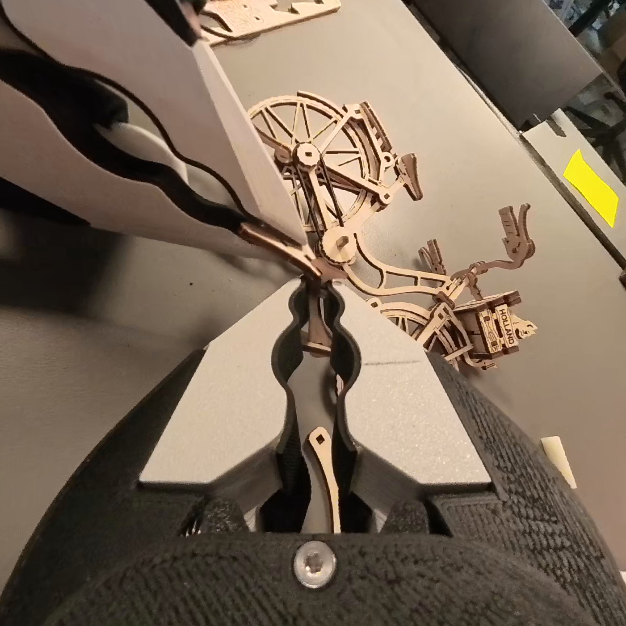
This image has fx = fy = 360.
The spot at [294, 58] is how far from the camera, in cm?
25.0 centimetres

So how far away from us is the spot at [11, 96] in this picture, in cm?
9.0 centimetres

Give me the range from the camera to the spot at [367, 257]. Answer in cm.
17.2 centimetres

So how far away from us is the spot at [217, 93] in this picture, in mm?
95 millimetres

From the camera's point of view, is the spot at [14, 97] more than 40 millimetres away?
yes

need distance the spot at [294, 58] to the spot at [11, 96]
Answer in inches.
8.3 inches

